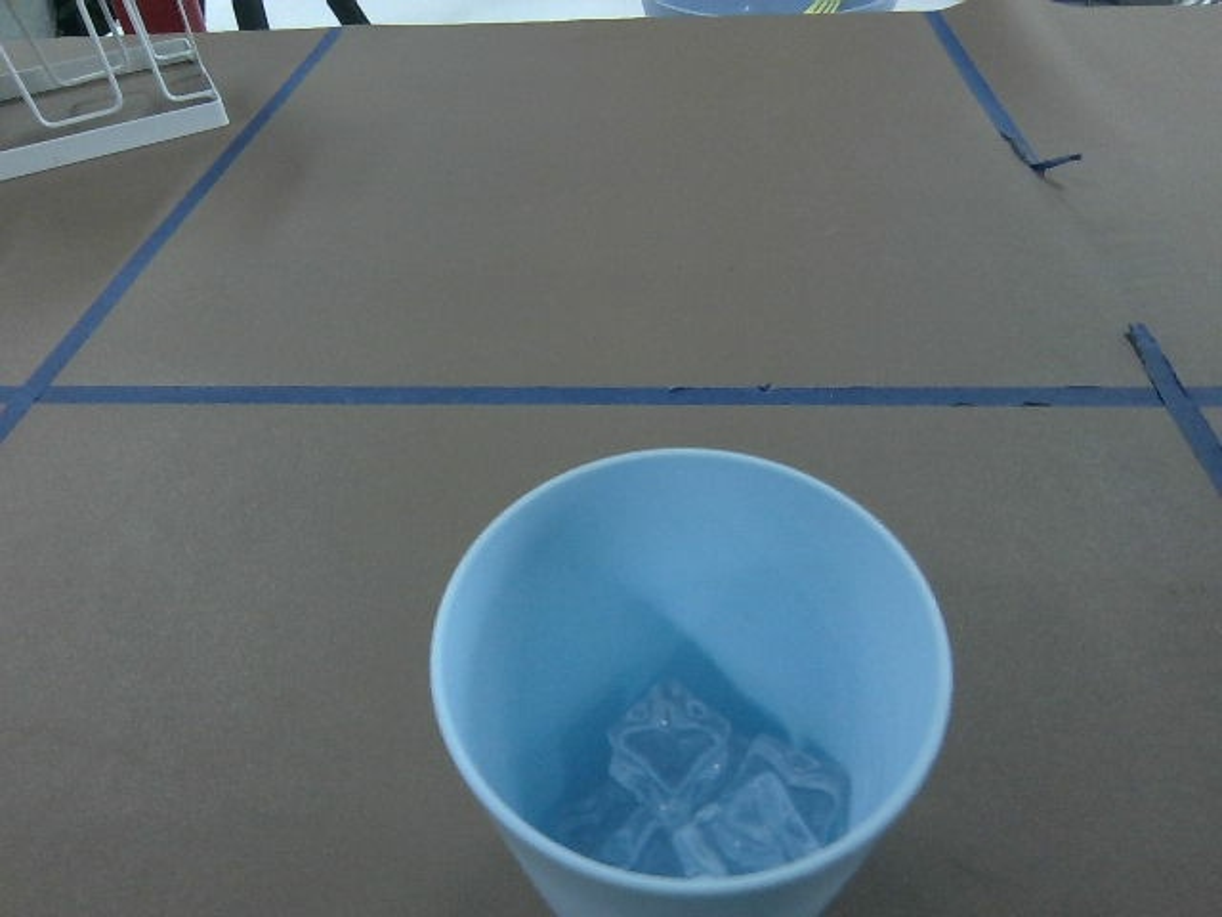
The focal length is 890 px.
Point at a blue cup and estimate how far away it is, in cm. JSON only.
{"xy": [711, 568], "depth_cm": 17.3}
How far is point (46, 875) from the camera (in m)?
0.197
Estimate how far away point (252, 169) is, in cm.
45.5
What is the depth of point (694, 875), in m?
0.148
